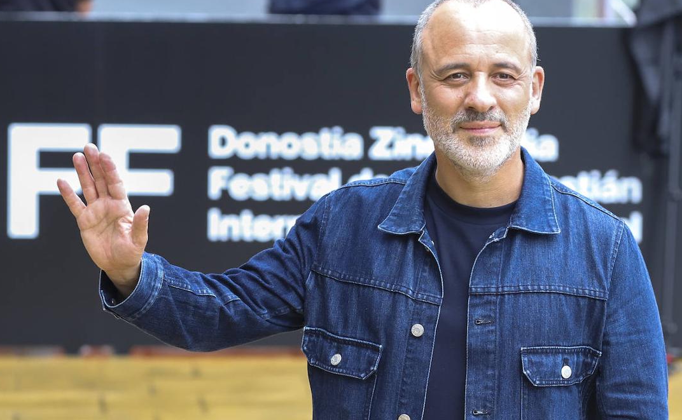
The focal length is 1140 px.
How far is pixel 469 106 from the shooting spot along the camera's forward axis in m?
2.07

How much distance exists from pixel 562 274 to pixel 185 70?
3988 millimetres

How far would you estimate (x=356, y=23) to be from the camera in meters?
5.83

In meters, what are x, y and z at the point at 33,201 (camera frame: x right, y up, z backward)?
(-1.54, 0.04, -5.66)

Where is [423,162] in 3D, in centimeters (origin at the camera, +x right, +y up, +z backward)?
(17, 10, -231)

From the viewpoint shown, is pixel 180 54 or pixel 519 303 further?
pixel 180 54

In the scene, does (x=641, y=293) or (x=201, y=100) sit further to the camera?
(x=201, y=100)

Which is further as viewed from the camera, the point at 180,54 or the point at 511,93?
the point at 180,54

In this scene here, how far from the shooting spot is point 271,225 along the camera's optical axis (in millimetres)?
5793

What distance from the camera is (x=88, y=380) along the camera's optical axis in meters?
5.60

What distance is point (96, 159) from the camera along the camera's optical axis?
205 centimetres

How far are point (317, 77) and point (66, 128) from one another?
4.24 feet

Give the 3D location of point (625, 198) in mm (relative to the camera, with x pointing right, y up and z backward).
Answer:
(1473, 59, -5897)

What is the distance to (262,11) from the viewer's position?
9816 millimetres

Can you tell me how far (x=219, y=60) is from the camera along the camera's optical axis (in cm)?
580

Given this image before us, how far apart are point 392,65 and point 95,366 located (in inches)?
86.1

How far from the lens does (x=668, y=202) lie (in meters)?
5.90

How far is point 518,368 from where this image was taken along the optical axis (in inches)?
80.8

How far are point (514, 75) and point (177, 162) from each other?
3.84m

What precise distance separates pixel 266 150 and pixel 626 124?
1.87m

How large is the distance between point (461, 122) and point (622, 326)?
0.47 m
